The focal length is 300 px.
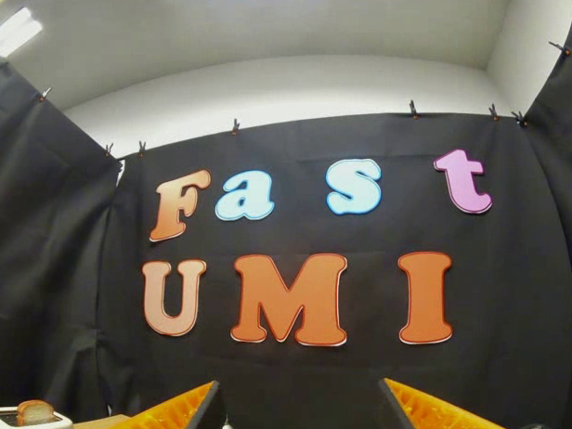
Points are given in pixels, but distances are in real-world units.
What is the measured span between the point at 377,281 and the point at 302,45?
2085 millimetres

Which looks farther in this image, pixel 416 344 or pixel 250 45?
pixel 250 45

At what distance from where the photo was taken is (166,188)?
1.325m

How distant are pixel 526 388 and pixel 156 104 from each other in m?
2.813

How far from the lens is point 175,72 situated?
2.247m

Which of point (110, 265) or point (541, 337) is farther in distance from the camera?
point (110, 265)

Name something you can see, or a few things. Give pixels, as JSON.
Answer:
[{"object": "browned bread slice", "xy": [34, 412]}]

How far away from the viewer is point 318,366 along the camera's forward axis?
2.481 feet

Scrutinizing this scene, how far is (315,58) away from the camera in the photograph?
2068mm

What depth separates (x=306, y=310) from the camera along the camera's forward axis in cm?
85.2

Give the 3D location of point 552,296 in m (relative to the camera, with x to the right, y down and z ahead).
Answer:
(0.838, 0.253, 0.651)

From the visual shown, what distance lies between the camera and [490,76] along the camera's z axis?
180.6 cm

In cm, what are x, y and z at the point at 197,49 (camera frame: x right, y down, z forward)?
(-71.2, -154.5, 202.9)

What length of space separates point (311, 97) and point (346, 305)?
1.523m

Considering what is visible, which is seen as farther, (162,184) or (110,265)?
(162,184)

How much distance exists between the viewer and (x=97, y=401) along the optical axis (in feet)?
2.763

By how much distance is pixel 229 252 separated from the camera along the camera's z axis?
1.045 m

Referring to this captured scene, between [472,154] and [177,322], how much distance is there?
132.0 cm
